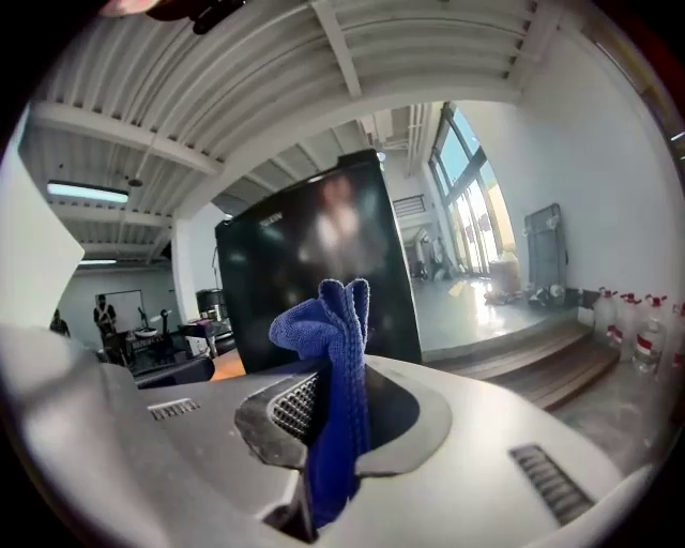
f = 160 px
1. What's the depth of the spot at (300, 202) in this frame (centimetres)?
Roughly 25.6 cm from the viewpoint.
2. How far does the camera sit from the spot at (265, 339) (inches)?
Close to 12.0 in.
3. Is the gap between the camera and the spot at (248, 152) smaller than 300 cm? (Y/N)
Y.
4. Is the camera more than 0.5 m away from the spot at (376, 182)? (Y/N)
N.
